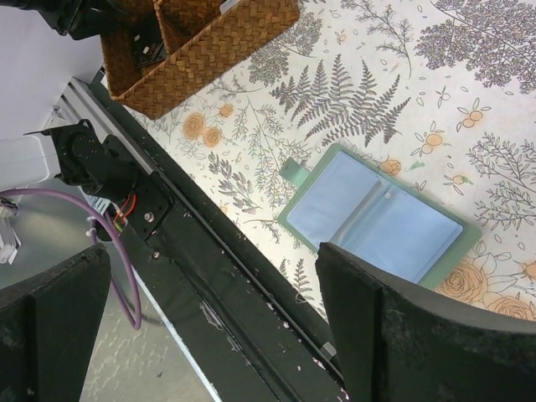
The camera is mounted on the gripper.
moving the gripper 30 inches forward: do the fingertips end up short of the brown divided wicker tray at (210, 39)? Answer in JSON. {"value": false}
The green cover at (469, 236) stays where it is. Does the brown divided wicker tray at (210, 39) need to move up or down in the image to get there? Answer in JSON. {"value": "down"}
Relative to the brown divided wicker tray at (210, 39), is the green cover at (469, 236) on the left or the right in the image? Answer in JSON. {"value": "right"}
